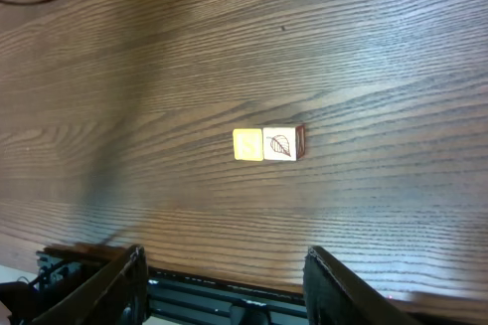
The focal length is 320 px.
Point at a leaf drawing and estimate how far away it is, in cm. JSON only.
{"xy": [280, 145], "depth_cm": 28.8}
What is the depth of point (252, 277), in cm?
36.2
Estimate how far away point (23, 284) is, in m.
0.372
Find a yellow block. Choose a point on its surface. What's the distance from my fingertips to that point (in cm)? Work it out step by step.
Where the fingertips would meet: pixel (223, 263), depth ≈ 9.5 cm
Yellow block: pixel (247, 136), depth ≈ 30.2 cm
Forward = object depth - fingertip depth = 30.2 - 9.5 = 20.7 cm
Right of the fingertips ≈ 2.3 cm
Down from the fingertips ≈ -4.2 cm
Straight-line distance = sqrt(forward^2 + right^2 + down^2) = sqrt(20.7^2 + 2.3^2 + (-4.2)^2) = 21.2 cm
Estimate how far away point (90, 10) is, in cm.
41.8
